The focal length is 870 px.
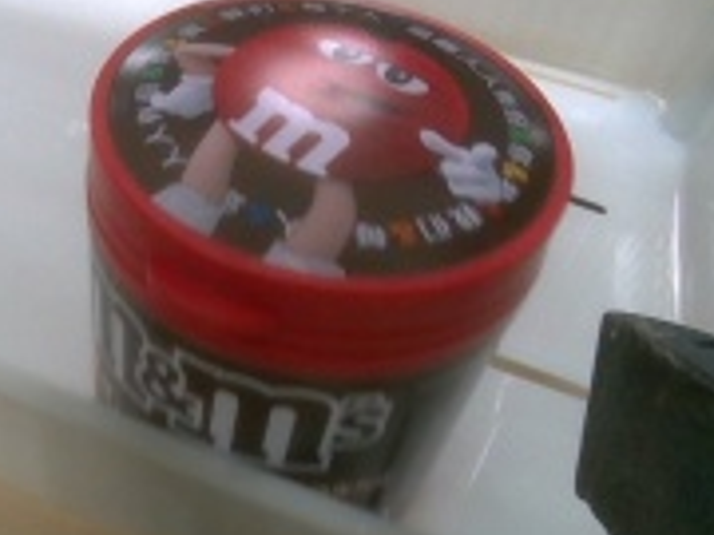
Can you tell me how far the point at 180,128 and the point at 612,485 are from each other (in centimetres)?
6.5

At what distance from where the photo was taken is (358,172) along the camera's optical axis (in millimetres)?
108

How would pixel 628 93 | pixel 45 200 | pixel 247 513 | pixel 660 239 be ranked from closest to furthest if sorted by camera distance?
pixel 247 513, pixel 45 200, pixel 660 239, pixel 628 93

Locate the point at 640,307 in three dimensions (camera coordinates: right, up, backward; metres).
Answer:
(0.067, -0.010, -0.227)

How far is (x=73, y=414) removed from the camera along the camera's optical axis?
4.57 inches

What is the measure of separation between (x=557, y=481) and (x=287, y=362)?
0.104 metres

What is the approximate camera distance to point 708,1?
0.872 ft

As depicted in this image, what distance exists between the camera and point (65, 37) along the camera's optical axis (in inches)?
9.70

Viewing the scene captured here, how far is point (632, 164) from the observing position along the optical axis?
0.266m

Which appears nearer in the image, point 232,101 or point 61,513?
point 232,101

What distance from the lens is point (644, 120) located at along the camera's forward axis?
11.03 inches

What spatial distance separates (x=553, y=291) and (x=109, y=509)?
132mm

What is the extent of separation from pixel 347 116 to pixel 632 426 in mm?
50

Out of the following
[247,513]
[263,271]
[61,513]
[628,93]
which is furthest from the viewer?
[628,93]

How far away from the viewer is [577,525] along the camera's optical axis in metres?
0.181

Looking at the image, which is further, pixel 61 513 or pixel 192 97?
pixel 61 513

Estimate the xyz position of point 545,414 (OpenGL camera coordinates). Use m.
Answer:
(0.040, -0.032, -0.199)

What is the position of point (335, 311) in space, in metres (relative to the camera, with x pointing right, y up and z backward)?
(-0.003, -0.005, -0.097)

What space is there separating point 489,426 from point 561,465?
16mm

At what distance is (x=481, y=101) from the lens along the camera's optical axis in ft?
0.403

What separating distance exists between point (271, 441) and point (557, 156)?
0.171 ft

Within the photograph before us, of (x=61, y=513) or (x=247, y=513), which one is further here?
(x=61, y=513)

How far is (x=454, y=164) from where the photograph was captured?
0.370ft
